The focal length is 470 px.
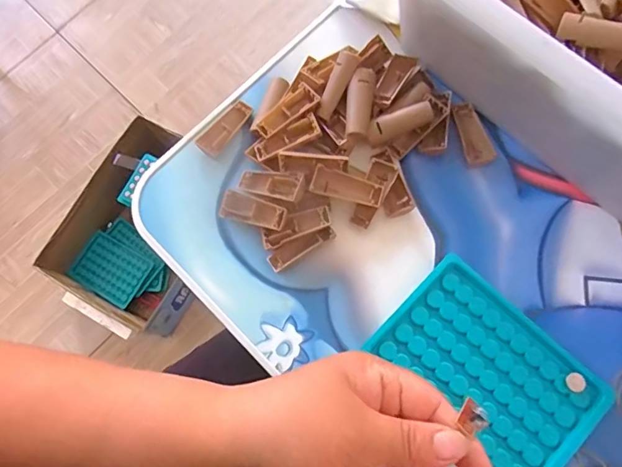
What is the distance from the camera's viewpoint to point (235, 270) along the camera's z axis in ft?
1.12

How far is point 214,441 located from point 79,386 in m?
0.08

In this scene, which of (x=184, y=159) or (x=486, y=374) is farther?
(x=184, y=159)

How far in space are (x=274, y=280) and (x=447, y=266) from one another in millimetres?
119

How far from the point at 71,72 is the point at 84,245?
0.39 m

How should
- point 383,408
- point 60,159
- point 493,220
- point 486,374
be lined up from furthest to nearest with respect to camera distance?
1. point 60,159
2. point 493,220
3. point 486,374
4. point 383,408

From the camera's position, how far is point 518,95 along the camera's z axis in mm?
342

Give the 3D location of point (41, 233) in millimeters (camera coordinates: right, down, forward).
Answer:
(-520, 1, 917)

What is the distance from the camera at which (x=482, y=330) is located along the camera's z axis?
12.23 inches

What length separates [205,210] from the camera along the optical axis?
0.35 m

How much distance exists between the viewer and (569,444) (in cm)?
28.7

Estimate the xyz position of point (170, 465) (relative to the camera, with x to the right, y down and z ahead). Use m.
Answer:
(-0.067, 0.111, 0.227)

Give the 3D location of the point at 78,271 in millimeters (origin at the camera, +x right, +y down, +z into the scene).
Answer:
(-415, 67, 849)

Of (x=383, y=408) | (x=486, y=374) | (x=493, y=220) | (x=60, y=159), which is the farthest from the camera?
(x=60, y=159)

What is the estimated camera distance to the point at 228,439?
0.22 metres

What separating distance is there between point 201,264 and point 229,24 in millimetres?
828

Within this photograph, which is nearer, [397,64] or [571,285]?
[571,285]

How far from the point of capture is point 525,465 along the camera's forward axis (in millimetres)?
286

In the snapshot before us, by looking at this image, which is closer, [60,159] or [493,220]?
[493,220]

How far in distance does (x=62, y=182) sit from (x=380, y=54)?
0.81 m

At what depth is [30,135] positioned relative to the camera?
38.02 inches

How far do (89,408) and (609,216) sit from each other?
1.150 feet

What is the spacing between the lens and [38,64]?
1016 millimetres
